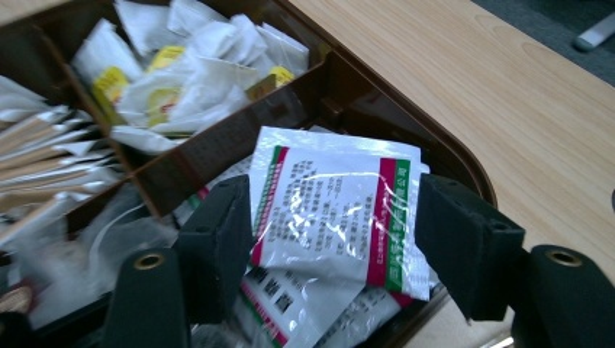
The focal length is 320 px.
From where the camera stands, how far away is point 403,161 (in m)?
0.146

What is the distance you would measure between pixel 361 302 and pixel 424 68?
20.0 centimetres

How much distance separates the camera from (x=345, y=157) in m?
0.147

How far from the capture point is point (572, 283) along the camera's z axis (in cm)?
5.7

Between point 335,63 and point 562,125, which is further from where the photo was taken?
point 562,125

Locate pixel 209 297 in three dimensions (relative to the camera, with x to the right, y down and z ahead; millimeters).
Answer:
(-21, 27, 69)

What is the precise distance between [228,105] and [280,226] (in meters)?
0.073

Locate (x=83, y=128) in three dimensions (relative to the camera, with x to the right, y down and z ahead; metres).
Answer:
(-0.135, -0.027, 0.189)

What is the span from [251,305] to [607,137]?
27.0cm

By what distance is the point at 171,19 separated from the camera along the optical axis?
0.210 m

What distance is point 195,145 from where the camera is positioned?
0.527 ft

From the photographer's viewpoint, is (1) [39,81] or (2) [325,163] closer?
(2) [325,163]

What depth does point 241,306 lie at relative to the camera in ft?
0.449

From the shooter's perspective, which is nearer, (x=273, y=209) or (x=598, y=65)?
(x=273, y=209)

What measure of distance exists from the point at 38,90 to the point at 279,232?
19.6 centimetres

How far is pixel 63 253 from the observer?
0.127 m

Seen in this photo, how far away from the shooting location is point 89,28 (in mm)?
201

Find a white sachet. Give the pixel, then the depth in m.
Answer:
[327, 210], 0.136 m
